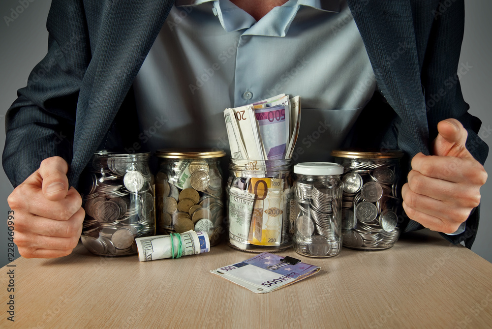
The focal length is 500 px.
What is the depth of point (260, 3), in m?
0.671
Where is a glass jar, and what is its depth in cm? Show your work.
Location: (117, 203)
Edge pixels: (110, 254), (124, 154)
Apparent size = √((124 − 110)² + (254 − 154)²) = 101 px
Real size ≈ 11.3 cm
Distance = focal length × real size ÷ apparent size = 500 × 11.3 ÷ 101 = 55.9 cm
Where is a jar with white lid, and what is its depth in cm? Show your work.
Location: (318, 208)
Edge pixels: (317, 256), (319, 162)
Apparent size = √((319 − 317)² + (256 − 162)²) = 94 px
Real size ≈ 10.7 cm
Distance = focal length × real size ÷ apparent size = 500 × 10.7 ÷ 94 = 56.9 cm
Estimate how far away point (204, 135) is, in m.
0.676
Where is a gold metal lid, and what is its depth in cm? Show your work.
Location: (367, 154)
Edge pixels: (331, 153), (403, 155)
Apparent size = √((403 − 331)² + (155 − 153)²) = 72 px
Real size ≈ 8.4 cm
Distance = focal length × real size ÷ apparent size = 500 × 8.4 ÷ 72 = 58.3 cm
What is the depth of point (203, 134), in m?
0.675
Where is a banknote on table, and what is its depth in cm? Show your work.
Location: (264, 275)
Edge pixels: (211, 272), (320, 269)
Apparent size = √((320 − 211)² + (272 − 269)²) = 109 px
Real size ≈ 11.3 cm
Distance = focal length × real size ÷ apparent size = 500 × 11.3 ÷ 109 = 51.8 cm
